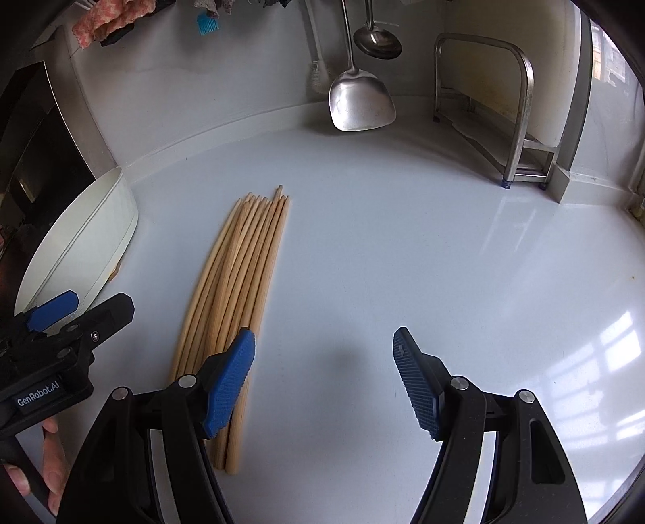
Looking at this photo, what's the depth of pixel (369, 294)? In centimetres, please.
I'd say 16.4 cm.
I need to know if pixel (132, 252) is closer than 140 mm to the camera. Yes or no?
No.
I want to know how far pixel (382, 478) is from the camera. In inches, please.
I'd say 3.7 in.
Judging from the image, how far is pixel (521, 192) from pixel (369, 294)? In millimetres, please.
Roughly 228 mm in a straight line.
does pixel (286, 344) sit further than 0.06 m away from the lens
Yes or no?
Yes.
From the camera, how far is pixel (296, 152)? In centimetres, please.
30.8 cm or so.
